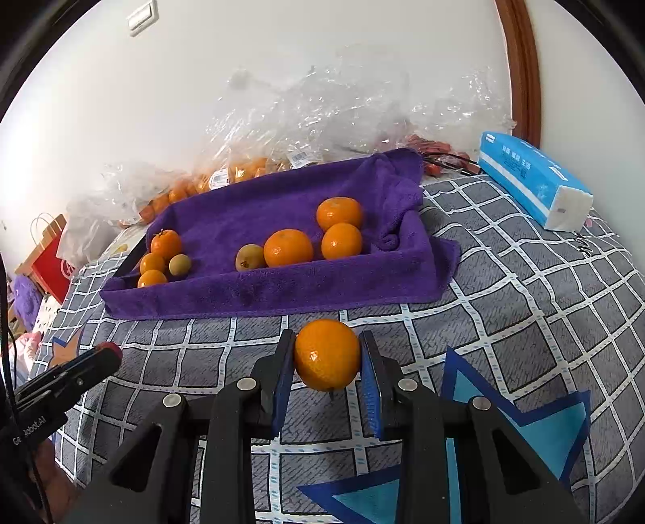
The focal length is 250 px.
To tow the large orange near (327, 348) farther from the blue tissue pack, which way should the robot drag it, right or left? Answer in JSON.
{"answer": "left"}
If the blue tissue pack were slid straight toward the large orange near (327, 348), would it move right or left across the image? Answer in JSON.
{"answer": "left"}
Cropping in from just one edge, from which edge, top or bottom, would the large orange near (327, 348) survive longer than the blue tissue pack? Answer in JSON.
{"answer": "top"}
